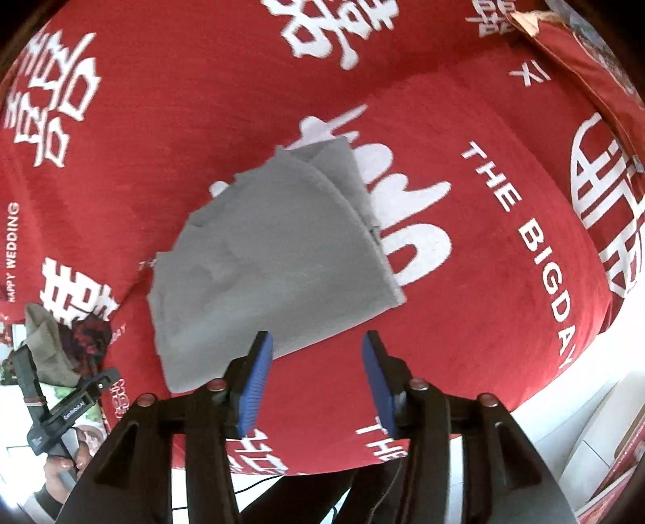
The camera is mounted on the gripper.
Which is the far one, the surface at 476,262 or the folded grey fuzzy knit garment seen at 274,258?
The folded grey fuzzy knit garment seen at 274,258 is further away.
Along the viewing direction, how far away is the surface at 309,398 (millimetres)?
The camera is 282 millimetres from the surface at 309,398.
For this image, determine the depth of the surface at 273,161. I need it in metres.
0.349 metres or so.
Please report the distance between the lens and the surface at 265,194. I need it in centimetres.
About 33.6 centimetres.
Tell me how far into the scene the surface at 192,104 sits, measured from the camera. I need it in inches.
Maybe 9.8 inches.
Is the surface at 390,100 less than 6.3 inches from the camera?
No.
